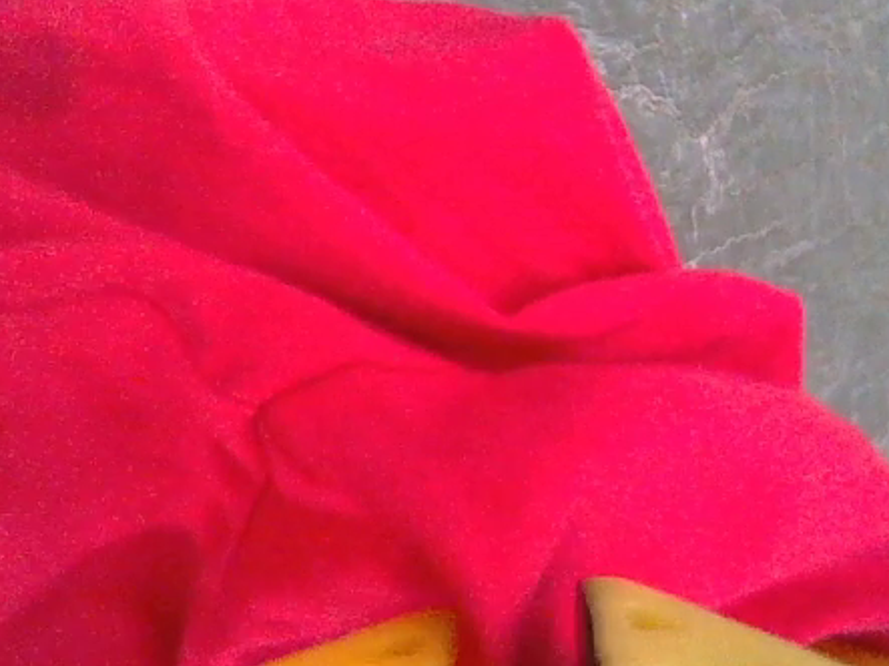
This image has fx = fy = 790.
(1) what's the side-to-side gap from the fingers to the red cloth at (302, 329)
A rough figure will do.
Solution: Left by 5 cm
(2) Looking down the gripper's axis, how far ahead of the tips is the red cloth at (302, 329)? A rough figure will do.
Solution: Approx. 8 cm
